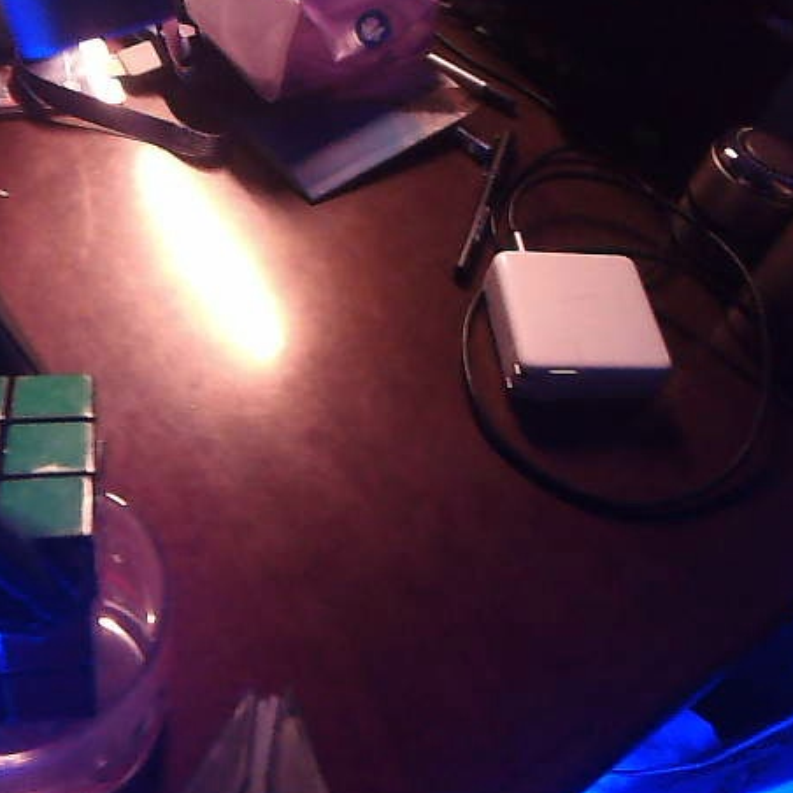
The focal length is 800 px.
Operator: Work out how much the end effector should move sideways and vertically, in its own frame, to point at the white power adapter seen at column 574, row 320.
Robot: 12.0 cm right / 9.6 cm down
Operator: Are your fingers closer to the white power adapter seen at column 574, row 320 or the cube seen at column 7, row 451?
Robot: cube
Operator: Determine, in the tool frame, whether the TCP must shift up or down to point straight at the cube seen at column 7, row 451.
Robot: down
